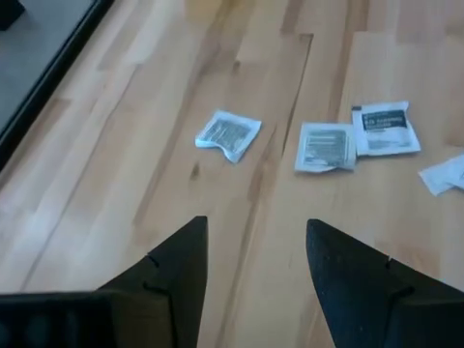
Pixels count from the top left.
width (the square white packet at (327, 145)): 49 mm.
